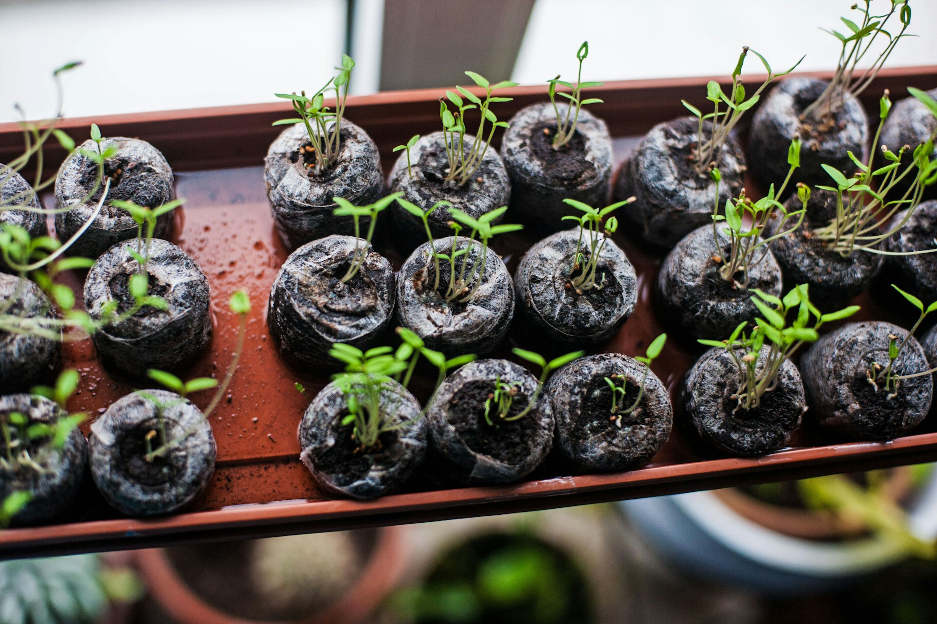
How far would I have to move to get from the peat pellet near (148, 321) to the green sprout near (193, 386) in a straight line, in m? Return JSON.
Answer: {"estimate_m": 0.039}
The green sprout near (193, 386): how wide, in m? Return JSON.
Answer: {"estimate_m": 0.022}
What is the real-world size of the green sprout near (193, 386) at its longest, in m? Return JSON.
Answer: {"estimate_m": 0.056}
How broad is the peat pellet near (148, 321), in m? Return JSON.
Answer: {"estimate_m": 0.041}
Give me the depth of the green sprout near (193, 386). In m, please. Return JSON.
Answer: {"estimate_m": 0.266}
